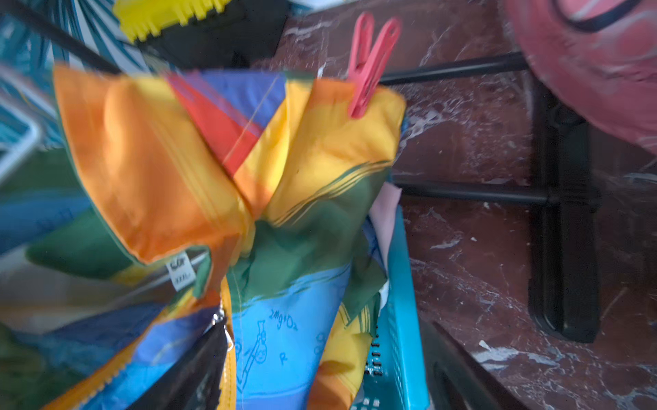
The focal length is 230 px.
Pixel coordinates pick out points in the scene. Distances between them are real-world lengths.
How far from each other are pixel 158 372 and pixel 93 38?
2.509ft

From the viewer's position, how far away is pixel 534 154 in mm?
262

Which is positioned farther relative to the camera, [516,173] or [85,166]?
[516,173]

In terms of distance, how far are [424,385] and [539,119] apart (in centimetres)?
28.6

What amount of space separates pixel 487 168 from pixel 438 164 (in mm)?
54

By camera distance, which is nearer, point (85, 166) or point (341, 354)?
point (85, 166)

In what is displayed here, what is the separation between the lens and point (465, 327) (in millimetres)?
246

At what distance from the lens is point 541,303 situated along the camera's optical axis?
0.692 feet

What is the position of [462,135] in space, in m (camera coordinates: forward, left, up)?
(0.302, -0.184, 0.080)

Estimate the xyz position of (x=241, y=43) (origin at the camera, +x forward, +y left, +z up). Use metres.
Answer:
(0.491, 0.174, 0.315)

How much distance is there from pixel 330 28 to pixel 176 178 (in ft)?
1.605

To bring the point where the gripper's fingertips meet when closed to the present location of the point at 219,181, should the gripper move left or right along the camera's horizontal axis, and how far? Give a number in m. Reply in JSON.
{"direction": "left", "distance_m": 0.048}

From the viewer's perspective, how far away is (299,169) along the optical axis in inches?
5.17

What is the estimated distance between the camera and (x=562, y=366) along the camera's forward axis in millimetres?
210

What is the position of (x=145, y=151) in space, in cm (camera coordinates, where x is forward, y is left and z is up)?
(9.2, 7.1, 1.9)

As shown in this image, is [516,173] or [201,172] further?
[516,173]

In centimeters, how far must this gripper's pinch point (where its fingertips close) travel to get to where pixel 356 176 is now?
8.0

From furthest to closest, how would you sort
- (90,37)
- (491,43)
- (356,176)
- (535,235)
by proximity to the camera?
(90,37)
(491,43)
(535,235)
(356,176)

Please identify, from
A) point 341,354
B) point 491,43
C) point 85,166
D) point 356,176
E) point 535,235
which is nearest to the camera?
point 85,166

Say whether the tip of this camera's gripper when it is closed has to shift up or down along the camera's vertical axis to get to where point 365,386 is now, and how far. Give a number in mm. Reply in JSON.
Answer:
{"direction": "down", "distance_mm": 138}

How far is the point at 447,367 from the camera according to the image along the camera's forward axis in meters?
0.077

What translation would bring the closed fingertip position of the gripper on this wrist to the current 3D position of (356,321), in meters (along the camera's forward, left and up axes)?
(0.095, -0.027, -0.041)

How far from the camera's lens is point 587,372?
0.203 m

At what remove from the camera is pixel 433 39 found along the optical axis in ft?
1.182

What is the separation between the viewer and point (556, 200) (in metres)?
0.215

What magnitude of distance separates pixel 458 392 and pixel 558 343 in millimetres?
236

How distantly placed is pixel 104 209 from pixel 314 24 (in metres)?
0.540
